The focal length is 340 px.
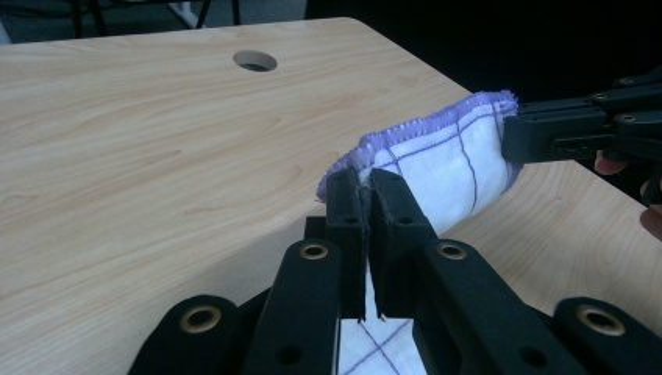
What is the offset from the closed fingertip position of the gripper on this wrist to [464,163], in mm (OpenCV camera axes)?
(47, -18, 31)

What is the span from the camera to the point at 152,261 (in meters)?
0.198

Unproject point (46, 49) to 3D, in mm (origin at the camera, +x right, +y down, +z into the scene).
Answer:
(-264, -128, 311)

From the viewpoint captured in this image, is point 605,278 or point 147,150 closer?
point 147,150

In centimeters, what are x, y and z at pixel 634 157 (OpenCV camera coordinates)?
(13.7, -1.4, 15.2)

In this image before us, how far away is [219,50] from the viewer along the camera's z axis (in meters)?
0.384

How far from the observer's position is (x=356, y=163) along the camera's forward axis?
0.346 feet

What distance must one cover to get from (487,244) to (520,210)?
7.0cm

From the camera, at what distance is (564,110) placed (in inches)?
6.30

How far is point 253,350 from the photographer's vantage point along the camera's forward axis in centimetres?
4.9

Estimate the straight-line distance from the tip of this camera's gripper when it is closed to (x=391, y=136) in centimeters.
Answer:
2.7

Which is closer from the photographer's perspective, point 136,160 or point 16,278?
point 16,278

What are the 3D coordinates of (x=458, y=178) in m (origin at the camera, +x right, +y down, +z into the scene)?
(0.051, -0.004, 0.135)

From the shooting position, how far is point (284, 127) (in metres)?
0.316

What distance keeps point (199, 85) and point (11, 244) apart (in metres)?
0.201

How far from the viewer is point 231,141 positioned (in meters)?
0.286

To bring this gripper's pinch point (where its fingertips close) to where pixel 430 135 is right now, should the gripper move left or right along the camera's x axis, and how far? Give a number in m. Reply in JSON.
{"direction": "right", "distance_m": 0.028}

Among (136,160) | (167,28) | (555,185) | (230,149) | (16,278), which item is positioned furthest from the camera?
(167,28)

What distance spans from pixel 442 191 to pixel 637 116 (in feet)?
0.332

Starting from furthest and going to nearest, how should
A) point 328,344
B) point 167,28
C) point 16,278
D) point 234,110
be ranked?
1. point 167,28
2. point 234,110
3. point 16,278
4. point 328,344

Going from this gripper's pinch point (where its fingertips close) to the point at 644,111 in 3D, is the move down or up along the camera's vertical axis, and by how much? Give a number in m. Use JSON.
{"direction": "up", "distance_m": 0.042}

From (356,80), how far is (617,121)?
0.991 ft

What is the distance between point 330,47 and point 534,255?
0.352 meters

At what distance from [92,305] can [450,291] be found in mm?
189

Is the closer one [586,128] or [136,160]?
[586,128]

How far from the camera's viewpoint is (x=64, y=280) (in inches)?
7.06

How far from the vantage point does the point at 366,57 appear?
1.541ft
